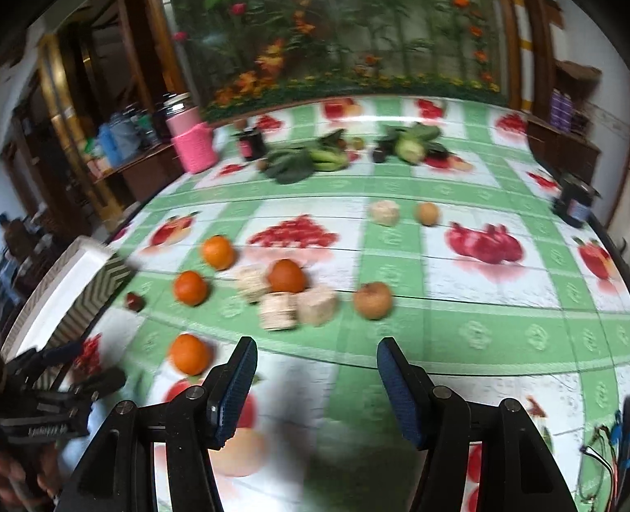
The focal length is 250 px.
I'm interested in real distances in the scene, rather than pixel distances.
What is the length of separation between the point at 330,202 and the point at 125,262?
1.013ft

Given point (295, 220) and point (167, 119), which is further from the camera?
point (167, 119)

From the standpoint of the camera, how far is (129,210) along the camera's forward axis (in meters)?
1.662

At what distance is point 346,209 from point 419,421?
9.60 inches

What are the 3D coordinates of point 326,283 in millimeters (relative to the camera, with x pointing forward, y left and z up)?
(207, -10, -23)

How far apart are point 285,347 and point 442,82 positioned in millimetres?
1391

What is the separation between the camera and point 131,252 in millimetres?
319

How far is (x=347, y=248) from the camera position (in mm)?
234

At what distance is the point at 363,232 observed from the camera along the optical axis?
247 mm

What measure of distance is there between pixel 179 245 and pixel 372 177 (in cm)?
27.3

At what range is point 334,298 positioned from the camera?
174mm

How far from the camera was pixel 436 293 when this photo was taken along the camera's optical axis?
0.181 meters

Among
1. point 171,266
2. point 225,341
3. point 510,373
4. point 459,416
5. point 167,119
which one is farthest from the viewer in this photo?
point 167,119

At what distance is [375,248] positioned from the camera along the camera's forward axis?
0.747ft

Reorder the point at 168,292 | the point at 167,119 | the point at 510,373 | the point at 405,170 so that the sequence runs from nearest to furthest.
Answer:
the point at 510,373 → the point at 168,292 → the point at 405,170 → the point at 167,119

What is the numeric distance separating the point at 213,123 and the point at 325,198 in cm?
133.5

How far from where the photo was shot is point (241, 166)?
1.524ft

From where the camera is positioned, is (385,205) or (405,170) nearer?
(385,205)

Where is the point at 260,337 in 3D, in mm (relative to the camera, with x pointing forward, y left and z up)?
(178, 41, -60)

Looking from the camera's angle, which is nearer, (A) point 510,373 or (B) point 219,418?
(B) point 219,418

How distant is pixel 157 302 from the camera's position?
8.88 inches

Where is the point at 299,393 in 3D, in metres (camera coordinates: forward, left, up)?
(0.141, 0.010, -0.085)

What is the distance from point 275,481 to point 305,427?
0.040 meters
